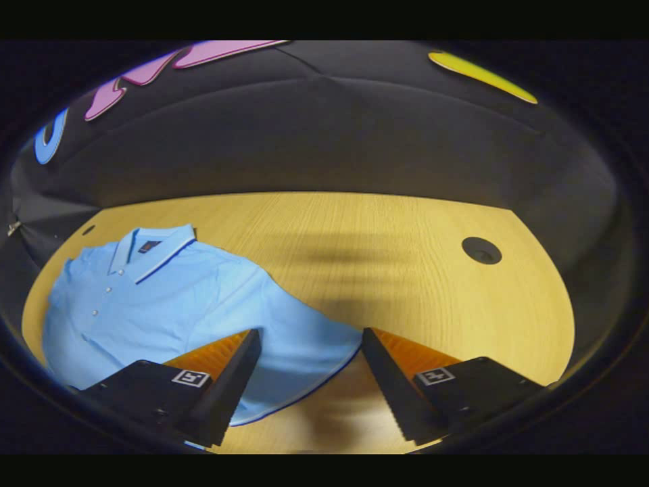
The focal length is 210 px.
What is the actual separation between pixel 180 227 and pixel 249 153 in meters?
0.174

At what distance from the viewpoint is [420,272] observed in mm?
203

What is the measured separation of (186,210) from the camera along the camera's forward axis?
0.320 m

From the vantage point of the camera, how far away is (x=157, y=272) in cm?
19.2

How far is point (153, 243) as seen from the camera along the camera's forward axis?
239 mm

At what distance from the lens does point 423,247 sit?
23.3cm

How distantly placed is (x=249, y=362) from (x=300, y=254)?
142 millimetres

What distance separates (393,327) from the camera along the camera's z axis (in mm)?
157

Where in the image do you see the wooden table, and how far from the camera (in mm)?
[402, 270], 206 mm

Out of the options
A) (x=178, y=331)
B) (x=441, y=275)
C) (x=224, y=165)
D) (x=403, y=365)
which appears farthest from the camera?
(x=224, y=165)

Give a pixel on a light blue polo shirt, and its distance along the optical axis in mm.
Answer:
(158, 297), 164 mm

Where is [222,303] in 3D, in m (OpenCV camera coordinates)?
(-0.095, 0.062, 0.167)

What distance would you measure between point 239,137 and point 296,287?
0.267m

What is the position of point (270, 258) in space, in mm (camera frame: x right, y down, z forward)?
(-59, 18, 221)

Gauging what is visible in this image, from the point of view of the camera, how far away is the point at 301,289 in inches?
7.45

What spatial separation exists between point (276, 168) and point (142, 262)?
279mm

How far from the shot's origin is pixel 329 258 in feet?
0.722

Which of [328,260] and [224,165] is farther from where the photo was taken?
[224,165]
